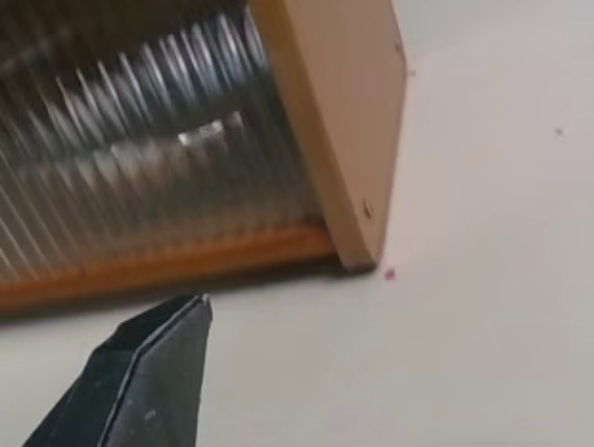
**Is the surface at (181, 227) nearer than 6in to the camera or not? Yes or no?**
No

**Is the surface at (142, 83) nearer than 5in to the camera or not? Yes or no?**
No

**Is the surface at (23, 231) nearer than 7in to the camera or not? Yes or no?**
No

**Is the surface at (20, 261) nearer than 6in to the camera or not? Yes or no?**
No

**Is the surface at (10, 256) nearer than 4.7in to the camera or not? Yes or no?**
No

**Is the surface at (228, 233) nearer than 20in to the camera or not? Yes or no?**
Yes

